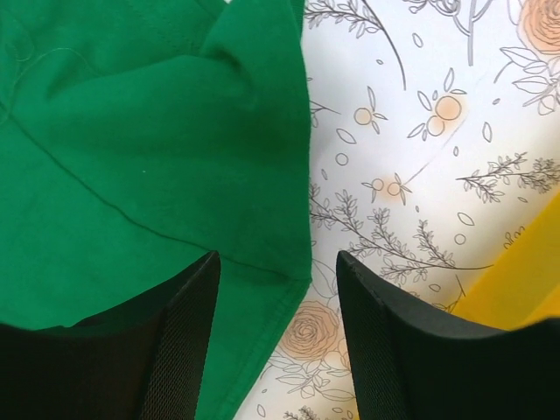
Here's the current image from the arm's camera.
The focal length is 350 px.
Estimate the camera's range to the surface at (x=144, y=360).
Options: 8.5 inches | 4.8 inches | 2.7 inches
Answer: 2.7 inches
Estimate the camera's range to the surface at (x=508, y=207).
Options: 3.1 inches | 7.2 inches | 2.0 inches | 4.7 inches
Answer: 7.2 inches
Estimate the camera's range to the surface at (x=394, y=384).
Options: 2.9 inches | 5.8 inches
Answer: 2.9 inches
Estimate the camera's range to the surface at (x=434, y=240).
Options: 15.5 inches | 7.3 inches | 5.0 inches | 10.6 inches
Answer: 7.3 inches
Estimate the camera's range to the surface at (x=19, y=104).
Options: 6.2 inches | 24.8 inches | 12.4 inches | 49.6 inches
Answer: 6.2 inches
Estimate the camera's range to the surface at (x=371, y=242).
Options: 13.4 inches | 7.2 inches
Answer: 7.2 inches
